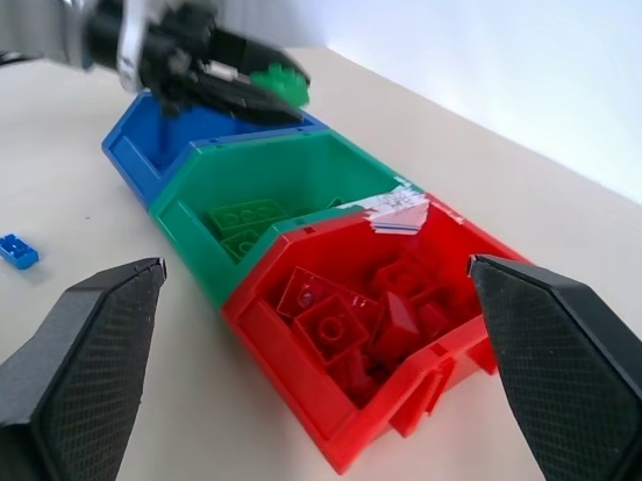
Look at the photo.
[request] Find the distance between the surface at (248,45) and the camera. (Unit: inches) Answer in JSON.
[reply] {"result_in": 13.0}
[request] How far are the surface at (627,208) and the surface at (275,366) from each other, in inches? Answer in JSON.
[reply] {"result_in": 22.0}
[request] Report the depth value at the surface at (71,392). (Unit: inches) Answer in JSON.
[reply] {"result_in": 2.4}
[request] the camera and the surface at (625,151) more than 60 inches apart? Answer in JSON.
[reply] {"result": false}
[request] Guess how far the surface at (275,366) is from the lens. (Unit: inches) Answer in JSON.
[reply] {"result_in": 10.0}
